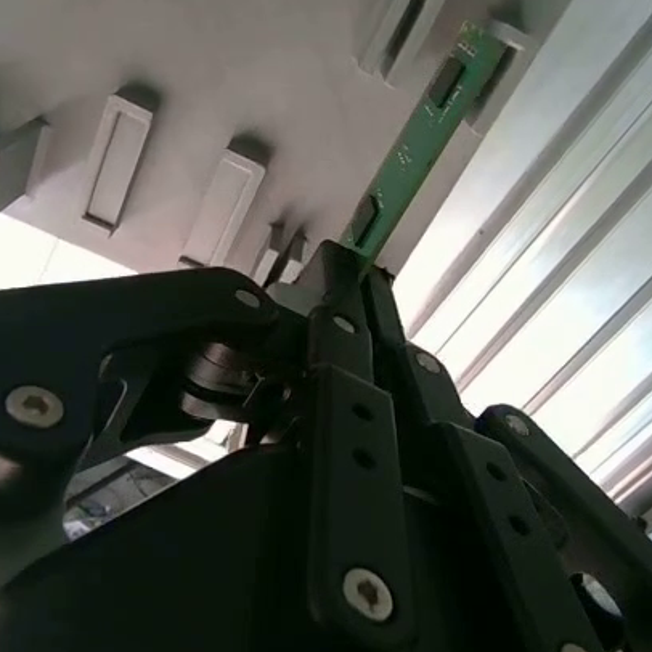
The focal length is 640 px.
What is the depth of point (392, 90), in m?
0.243
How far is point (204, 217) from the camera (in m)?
0.264
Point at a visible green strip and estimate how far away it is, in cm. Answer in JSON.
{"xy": [458, 84], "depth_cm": 15.6}
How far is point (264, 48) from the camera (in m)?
0.237
